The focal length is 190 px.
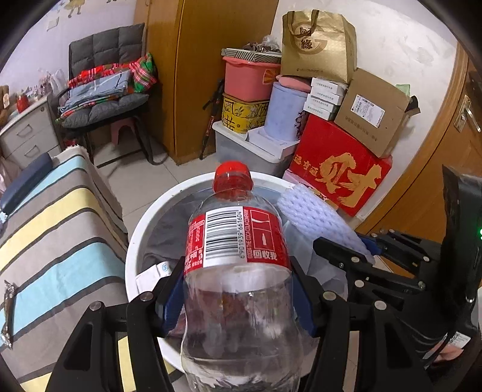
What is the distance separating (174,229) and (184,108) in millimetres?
738

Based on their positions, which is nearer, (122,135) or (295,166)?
(295,166)

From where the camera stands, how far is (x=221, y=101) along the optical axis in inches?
32.01

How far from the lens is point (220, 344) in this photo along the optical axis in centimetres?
6.3

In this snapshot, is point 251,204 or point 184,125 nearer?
point 251,204

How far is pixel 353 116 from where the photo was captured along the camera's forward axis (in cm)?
50.5

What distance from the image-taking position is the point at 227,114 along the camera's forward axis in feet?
2.68

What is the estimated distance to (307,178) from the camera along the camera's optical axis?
78.4cm

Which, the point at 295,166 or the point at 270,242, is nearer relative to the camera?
the point at 270,242

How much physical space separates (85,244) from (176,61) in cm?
74.4

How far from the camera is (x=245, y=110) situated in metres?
0.75

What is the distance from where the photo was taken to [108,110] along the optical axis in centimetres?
50.8

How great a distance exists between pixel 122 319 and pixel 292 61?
32.24 inches

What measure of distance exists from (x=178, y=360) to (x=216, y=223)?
10.5 centimetres

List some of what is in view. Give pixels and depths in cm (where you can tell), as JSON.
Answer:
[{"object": "wrapper", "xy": [7, 314]}, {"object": "empty clear plastic bottle", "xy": [238, 271]}, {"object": "striped bed", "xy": [54, 235]}, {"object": "sleeve", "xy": [314, 217], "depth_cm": 15.8}, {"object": "white trash bin", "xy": [136, 238], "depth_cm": 15.2}]

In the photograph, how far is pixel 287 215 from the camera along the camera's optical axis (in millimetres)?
175

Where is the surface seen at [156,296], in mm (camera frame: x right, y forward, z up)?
(-39, 75, -41)

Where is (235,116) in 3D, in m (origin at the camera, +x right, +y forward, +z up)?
(-0.015, 0.791, 0.439)
